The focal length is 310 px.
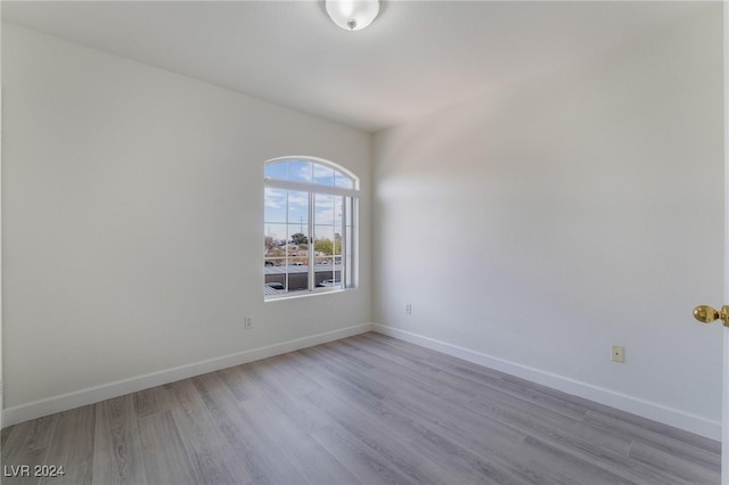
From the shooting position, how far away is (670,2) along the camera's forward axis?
1.90m

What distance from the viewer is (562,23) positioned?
2.07 m

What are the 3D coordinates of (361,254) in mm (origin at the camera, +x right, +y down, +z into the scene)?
(-38, 159, 4180)

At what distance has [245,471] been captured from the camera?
1.67m

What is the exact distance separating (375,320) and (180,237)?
2.55 metres

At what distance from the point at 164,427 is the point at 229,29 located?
107 inches

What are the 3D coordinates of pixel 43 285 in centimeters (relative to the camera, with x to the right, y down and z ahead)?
(-224, 30, 219)

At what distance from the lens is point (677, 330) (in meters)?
2.07

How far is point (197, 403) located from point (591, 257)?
10.5 ft

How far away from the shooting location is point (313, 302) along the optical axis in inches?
145

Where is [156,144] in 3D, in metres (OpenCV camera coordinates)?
(-1.75, -0.83, 2.64)

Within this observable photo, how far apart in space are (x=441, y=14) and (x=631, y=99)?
4.92 ft

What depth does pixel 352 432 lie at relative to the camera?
6.59 ft

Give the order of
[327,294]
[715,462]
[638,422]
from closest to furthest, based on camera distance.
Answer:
[715,462], [638,422], [327,294]

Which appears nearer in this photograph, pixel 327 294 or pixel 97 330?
pixel 97 330

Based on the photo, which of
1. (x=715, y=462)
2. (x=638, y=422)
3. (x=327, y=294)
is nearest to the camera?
(x=715, y=462)

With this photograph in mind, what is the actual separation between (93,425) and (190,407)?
0.56m

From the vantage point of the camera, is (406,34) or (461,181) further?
(461,181)

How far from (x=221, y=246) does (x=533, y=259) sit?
2.85 m

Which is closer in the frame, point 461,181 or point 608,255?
point 608,255

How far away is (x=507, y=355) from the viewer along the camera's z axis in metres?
2.90

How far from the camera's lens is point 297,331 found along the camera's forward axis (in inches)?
139

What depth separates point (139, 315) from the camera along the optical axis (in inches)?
101
